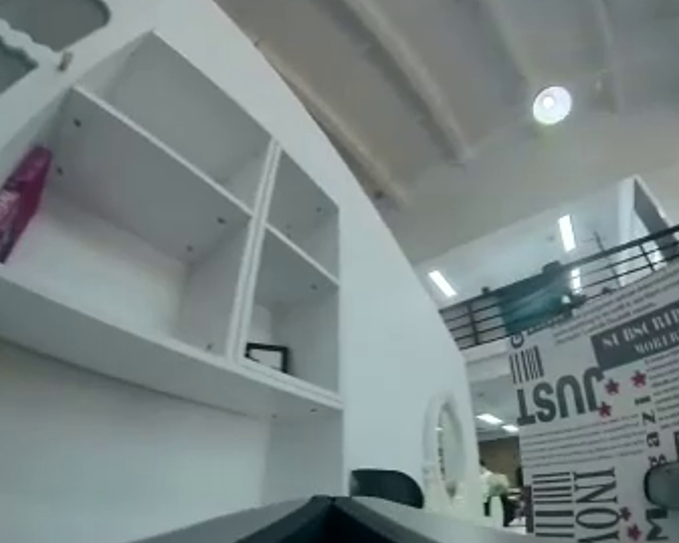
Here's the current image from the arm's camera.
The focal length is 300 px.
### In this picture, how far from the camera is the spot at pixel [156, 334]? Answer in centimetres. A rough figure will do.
35 centimetres

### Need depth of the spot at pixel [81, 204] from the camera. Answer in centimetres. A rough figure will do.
53 centimetres

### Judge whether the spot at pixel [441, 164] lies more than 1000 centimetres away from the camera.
No

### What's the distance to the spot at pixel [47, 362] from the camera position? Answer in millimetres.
376 millimetres

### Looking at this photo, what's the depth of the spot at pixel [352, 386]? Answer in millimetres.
1041 millimetres

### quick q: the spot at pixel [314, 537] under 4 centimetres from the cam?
No

